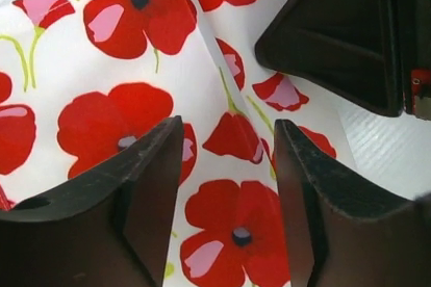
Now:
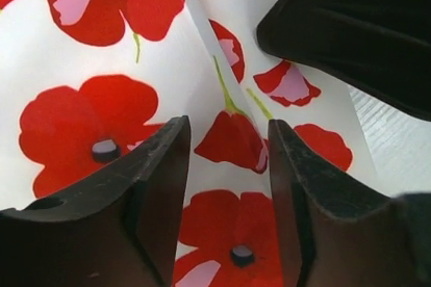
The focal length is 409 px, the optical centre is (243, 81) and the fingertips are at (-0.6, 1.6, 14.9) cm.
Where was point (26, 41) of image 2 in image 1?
[65, 54]
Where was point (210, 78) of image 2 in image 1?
[216, 85]
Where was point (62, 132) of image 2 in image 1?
[93, 130]
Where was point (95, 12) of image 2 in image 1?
[122, 32]
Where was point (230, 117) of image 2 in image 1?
[232, 117]
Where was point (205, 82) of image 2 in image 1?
[212, 89]
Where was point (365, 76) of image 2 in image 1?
[340, 83]
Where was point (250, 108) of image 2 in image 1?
[248, 110]
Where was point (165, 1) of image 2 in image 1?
[180, 23]
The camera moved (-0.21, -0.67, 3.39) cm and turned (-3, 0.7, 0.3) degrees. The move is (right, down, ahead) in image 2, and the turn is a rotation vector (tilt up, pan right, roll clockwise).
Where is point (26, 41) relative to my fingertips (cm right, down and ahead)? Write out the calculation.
Same point in image 1: (65, 54)
Lens distortion: small
Corrected for the turn = (65, 54) rotated by (3, -0.7, -0.3) degrees = (58, 33)
Shift in x = 58 − 26 = 32 px
Pixels from centre = 58 − 243 = -185 px
Depth = (focal length × move right − pixels from centre × move ahead) ÷ shift = (409 × (-0.21) − (-185) × 3.39) ÷ 32 = (-85.89 − (-627.15)) ÷ 32 = 541.26 ÷ 32 = 16.9 cm
Right of the camera = (x − centre x) × depth ÷ focal length = (26 − 243) × 16.9 ÷ 409 = -9.0 cm
Down from the camera = (y − centre y) × depth ÷ focal length = (41 − 81) × 16.9 ÷ 409 = -1.7 cm
Offset = (right, down, depth) − fingertips = (-9.0, -1.7, 16.9) − (-0.6, 1.6, 14.9) = (-8.4, -3.3, 2.0) cm
Would the fingertips close on that exact spot? no
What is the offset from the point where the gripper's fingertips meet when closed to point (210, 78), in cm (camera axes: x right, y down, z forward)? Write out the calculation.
Same point in image 1: (216, 85)
Lens distortion: small
Corrected for the turn = (216, 85) rotated by (3, -0.7, -0.3) degrees = (211, 64)
Shift in y = 64 − 78 = -14 px
Pixels from centre = 64 − 81 = -17 px
Depth = (focal length × move down − pixels from centre × move ahead) ÷ shift = (409 × (-0.67) − (-17) × 3.39) ÷ (-14) = (-274.03 − (-57.63)) ÷ (-14) = -216.4 ÷ (-14) = 15.5 cm
Right of the camera = (x − centre x) × depth ÷ focal length = (210 − 243) × 15.5 ÷ 409 = -1.3 cm
Down from the camera = (y − centre y) × depth ÷ focal length = (78 − 81) × 15.5 ÷ 409 = -0.1 cm
Offset = (right, down, depth) − fingertips = (-1.3, -0.1, 15.5) − (-0.6, 1.6, 14.9) = (-0.7, -1.7, 0.6) cm
Would the fingertips close on that exact spot? no
